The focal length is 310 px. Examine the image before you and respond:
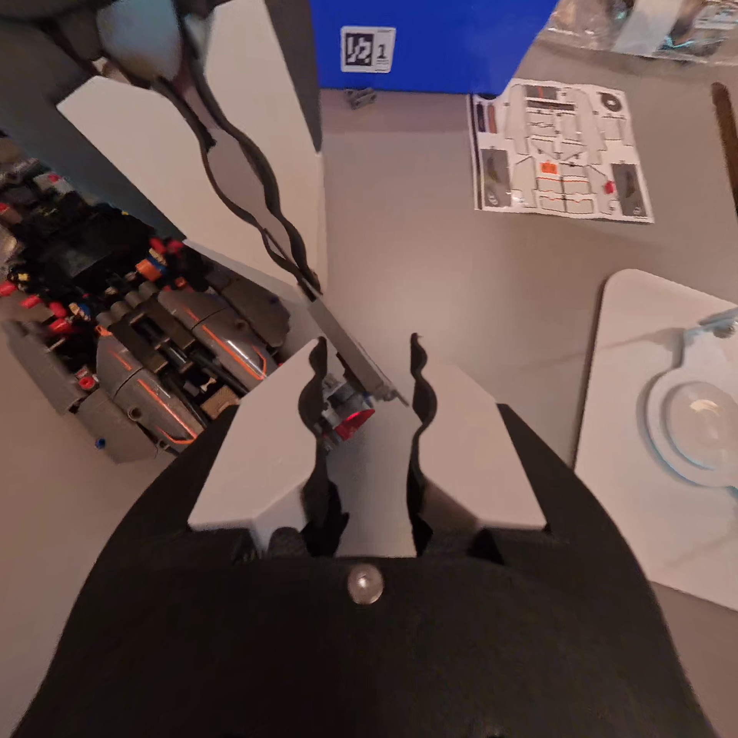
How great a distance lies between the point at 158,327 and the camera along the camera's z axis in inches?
6.00

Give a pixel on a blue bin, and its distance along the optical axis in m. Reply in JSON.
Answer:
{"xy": [419, 40], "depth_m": 0.239}

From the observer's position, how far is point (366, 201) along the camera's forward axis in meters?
0.250

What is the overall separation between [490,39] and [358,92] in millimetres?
109

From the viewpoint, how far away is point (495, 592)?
4.8 centimetres

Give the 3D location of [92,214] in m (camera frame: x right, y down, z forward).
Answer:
(-0.166, -0.093, 0.186)

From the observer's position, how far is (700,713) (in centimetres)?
4.1

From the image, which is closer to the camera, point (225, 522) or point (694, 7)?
point (225, 522)

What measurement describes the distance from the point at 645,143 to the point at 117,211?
0.442m

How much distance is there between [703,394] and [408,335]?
21.9 centimetres

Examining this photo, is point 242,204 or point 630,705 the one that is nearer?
point 630,705

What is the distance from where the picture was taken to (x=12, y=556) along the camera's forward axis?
17.5 cm

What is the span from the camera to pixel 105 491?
0.615ft

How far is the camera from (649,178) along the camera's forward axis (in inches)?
11.14

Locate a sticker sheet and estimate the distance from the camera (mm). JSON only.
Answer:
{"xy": [559, 152], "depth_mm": 280}

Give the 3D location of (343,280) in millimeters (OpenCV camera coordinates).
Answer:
(-20, -66, 233)

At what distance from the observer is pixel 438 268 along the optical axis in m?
0.243

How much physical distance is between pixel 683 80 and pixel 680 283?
238 millimetres

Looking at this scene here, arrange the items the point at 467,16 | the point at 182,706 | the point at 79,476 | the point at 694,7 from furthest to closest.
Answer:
the point at 694,7, the point at 467,16, the point at 79,476, the point at 182,706
